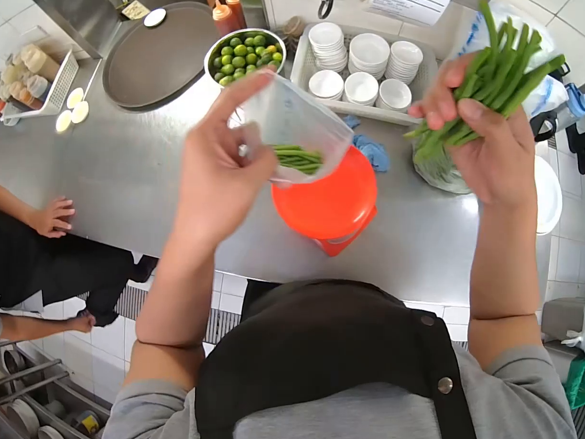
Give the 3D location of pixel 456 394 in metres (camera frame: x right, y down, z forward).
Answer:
(0.134, 0.144, 0.183)

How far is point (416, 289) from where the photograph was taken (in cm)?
64.0

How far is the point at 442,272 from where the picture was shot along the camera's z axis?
619 mm

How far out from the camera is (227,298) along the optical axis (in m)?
1.48

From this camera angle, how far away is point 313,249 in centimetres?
65.1

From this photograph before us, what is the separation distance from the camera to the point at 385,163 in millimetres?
599

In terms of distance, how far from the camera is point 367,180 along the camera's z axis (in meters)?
0.47

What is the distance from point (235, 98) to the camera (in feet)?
0.72

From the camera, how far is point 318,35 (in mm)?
568

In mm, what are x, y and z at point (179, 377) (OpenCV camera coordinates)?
(-120, 166, 261)

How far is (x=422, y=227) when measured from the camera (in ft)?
2.07

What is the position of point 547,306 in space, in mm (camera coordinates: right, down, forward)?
(1732, 589, 1368)

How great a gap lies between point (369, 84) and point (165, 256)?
54.1 cm
